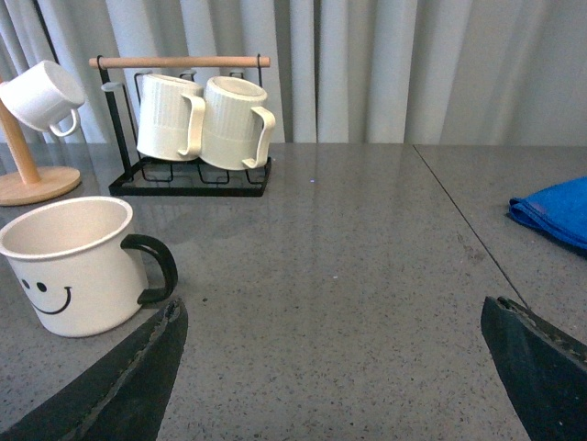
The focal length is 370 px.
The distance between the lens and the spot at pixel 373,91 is 28 inches.
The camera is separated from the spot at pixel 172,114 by 18 inches.
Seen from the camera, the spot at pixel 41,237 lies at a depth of 12 inches.
